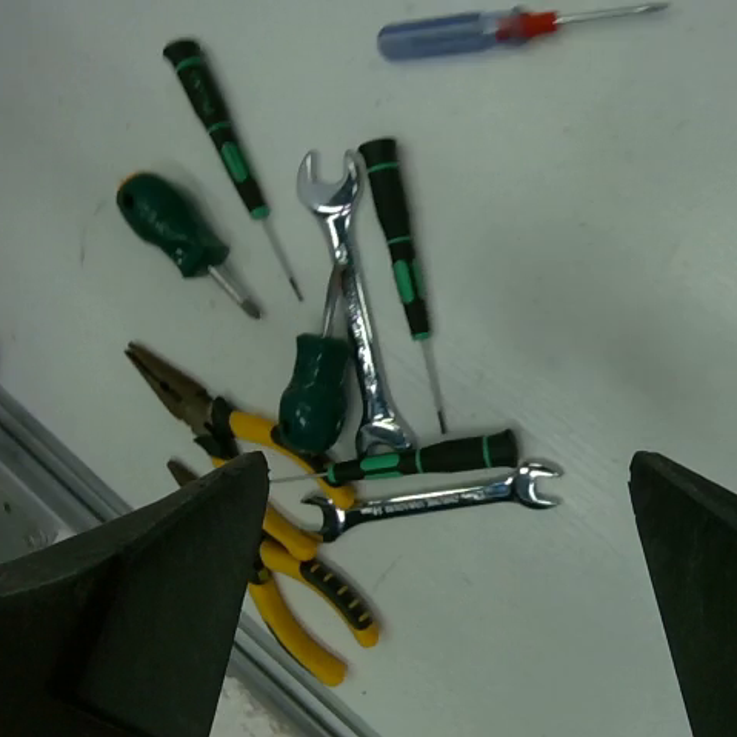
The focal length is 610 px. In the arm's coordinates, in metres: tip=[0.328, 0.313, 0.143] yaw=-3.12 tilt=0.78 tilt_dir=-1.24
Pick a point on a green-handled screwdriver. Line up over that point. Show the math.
Green-handled screwdriver: at (379, 153)
Spot straight below the gripper: (540, 388)
Error right in the picture ≈ -0.076 m
Error up in the picture ≈ 0.114 m
Picture right, in the arm's axes = (cos(yaw), sin(yaw)) = (cos(-3.12), sin(-3.12)) = (-1.000, -0.022)
Picture up, in the arm's axes = (-sin(yaw), cos(yaw)) = (0.022, -1.000)
Move = error right * picture right + error up * picture up = -0.076 * (-1.000, -0.022) + 0.114 * (0.022, -1.000) = (0.079, -0.112) m
New position = tip + move = (0.328, 0.313) + (0.079, -0.112) = (0.407, 0.201) m
Distance to move = sqrt(0.079^2 + (-0.112)^2) = 0.137 m
Lined up to begin with (within 0.02 m)? 0.137 >= 0.02, so no
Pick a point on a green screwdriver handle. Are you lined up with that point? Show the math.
Green screwdriver handle: at (185, 53)
Spot straight below the gripper: (540, 388)
Error right in the picture ≈ -0.182 m
Error up in the picture ≈ 0.172 m
Picture right, in the arm's axes = (cos(yaw), sin(yaw)) = (cos(-3.12), sin(-3.12)) = (-1.000, -0.022)
Picture up, in the arm's axes = (-sin(yaw), cos(yaw)) = (0.022, -1.000)
Move = error right * picture right + error up * picture up = -0.182 * (-1.000, -0.022) + 0.172 * (0.022, -1.000) = (0.186, -0.168) m
New position = tip + move = (0.328, 0.313) + (0.186, -0.168) = (0.514, 0.145) m
Distance to move = sqrt(0.186^2 + (-0.168)^2) = 0.251 m
Lined up (within 0.02 m)? 0.251 >= 0.02, so no
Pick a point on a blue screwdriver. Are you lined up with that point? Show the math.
Blue screwdriver: at (468, 31)
Spot straight below the gripper: (540, 388)
Error right in the picture ≈ -0.031 m
Error up in the picture ≈ 0.165 m
Picture right, in the arm's axes = (cos(yaw), sin(yaw)) = (cos(-3.12), sin(-3.12)) = (-1.000, -0.022)
Picture up, in the arm's axes = (-sin(yaw), cos(yaw)) = (0.022, -1.000)
Move = error right * picture right + error up * picture up = -0.031 * (-1.000, -0.022) + 0.165 * (0.022, -1.000) = (0.035, -0.164) m
New position = tip + move = (0.328, 0.313) + (0.035, -0.164) = (0.363, 0.149) m
Distance to move = sqrt(0.035^2 + (-0.164)^2) = 0.168 m
Lined up (within 0.02 m)? 0.168 >= 0.02, so no
